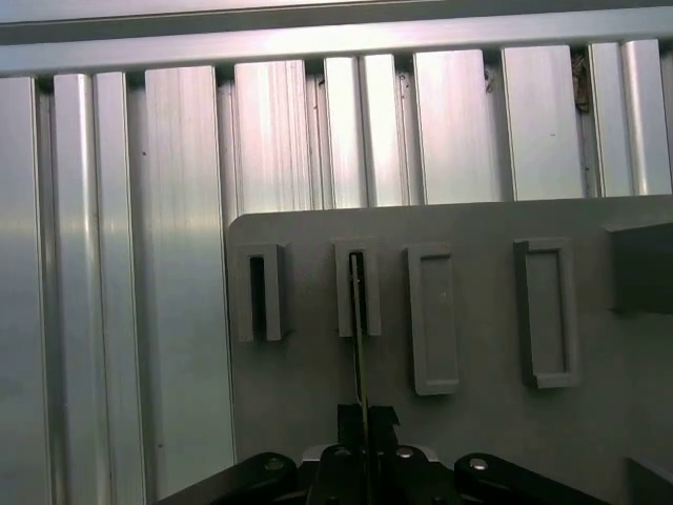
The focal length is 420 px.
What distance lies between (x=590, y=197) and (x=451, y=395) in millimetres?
108

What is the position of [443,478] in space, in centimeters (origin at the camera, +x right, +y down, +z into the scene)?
(2.6, 5.2, 9.9)

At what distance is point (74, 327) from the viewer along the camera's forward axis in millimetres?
179

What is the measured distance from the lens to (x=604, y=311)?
0.564 feet

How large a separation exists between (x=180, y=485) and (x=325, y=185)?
14.3cm

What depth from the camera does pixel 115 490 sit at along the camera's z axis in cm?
17.6

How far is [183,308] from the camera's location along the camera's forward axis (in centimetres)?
17.9

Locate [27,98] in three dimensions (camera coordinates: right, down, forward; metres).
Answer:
(-0.136, -0.071, 0.182)

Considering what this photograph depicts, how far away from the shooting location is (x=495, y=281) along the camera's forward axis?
0.17m

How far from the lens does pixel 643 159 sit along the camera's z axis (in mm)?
183

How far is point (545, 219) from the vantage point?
0.570 feet

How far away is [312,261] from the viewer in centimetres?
17.2

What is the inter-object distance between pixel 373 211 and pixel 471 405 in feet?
0.29

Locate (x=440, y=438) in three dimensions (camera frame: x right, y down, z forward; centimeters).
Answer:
(4.3, 7.3, 16.9)

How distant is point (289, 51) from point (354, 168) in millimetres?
60

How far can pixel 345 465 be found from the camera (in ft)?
0.35

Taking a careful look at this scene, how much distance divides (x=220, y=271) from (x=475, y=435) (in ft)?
0.41

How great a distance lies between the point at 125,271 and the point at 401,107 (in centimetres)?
14.1
